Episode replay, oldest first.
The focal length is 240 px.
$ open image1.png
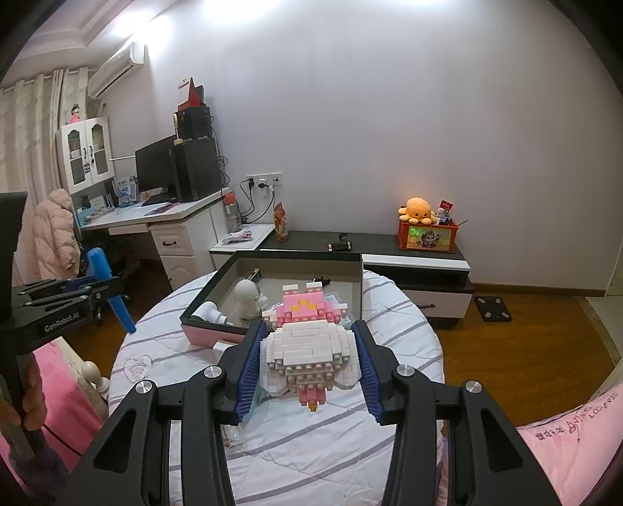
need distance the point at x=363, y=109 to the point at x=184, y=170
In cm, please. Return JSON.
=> {"estimate_cm": 107.8}
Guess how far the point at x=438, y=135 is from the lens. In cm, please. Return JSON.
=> {"estimate_cm": 106.6}
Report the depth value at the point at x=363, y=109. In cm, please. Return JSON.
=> {"estimate_cm": 110.6}
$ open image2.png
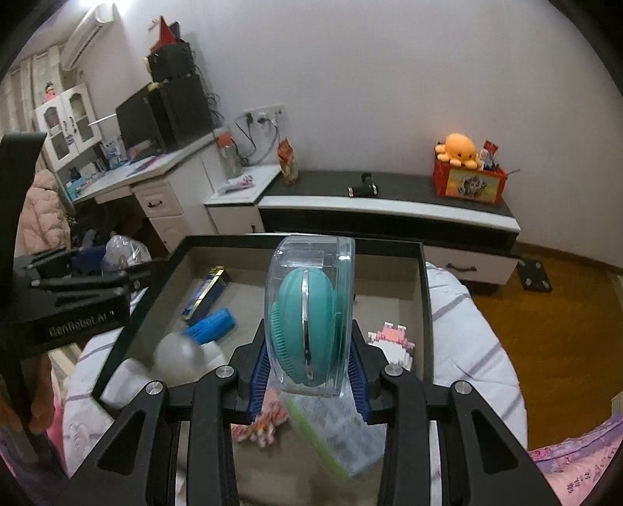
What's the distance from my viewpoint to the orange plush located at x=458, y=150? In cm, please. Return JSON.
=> {"estimate_cm": 73.9}
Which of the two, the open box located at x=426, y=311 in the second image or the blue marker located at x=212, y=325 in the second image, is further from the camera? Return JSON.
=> {"estimate": "blue marker"}
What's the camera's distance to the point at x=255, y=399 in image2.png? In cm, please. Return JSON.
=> {"estimate_cm": 7.3}
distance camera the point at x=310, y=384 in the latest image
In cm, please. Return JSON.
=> {"estimate_cm": 9.5}
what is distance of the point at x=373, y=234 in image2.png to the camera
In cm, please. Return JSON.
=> {"estimate_cm": 97.0}
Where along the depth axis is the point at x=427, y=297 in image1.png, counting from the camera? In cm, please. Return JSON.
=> {"estimate_cm": 116.1}
